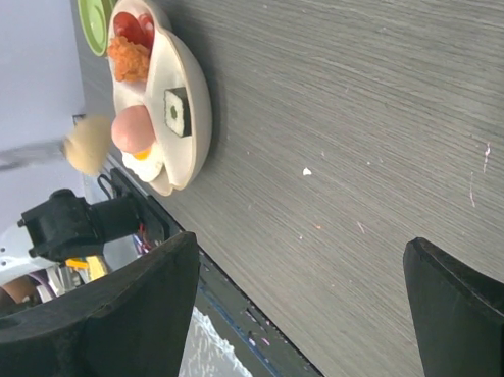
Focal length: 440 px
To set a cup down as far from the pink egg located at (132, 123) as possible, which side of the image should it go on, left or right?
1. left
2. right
2
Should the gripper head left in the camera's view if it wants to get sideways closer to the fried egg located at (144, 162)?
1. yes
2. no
1
